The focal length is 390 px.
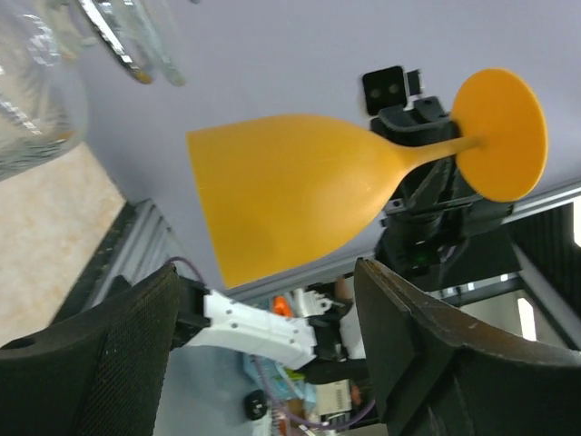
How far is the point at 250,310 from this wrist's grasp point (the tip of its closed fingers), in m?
0.412

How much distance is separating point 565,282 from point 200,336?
418.2 centimetres

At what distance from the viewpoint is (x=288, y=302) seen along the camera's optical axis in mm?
1089

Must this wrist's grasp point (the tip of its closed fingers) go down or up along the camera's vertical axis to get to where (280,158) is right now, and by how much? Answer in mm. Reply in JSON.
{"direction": "up", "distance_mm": 46}

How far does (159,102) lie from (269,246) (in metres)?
0.572

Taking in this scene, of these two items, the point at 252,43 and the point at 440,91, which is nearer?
the point at 252,43

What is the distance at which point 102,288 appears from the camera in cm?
55.3

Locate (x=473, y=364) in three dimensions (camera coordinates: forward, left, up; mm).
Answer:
(65, -30, -24)

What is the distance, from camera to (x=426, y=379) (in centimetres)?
8.4

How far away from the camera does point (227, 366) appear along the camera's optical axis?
2.781 feet

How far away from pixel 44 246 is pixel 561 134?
2.808ft

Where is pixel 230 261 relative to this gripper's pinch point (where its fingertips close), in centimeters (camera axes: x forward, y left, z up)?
(3.2, 2.1, -0.1)

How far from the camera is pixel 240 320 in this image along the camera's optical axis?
0.519 m

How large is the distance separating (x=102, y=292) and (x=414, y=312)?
0.553 meters

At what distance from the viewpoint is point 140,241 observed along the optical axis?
686 millimetres

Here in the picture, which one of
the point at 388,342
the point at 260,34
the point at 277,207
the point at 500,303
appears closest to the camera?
the point at 388,342

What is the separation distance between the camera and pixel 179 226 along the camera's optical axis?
815 mm

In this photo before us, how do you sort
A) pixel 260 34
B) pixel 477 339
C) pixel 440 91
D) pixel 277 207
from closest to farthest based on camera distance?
pixel 477 339 → pixel 277 207 → pixel 260 34 → pixel 440 91

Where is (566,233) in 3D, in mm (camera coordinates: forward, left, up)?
(3489, -2393, -138)

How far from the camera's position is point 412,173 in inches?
12.06

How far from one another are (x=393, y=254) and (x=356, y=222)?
27.5 cm

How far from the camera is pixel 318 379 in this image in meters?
0.594

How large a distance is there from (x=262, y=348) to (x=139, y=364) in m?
0.471

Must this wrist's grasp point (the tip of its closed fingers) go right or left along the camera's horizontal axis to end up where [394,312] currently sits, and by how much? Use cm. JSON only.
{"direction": "right", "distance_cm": 3.4}

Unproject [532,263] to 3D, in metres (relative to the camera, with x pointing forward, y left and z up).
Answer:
(4.023, -2.421, -0.461)

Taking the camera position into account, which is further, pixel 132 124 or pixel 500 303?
pixel 500 303
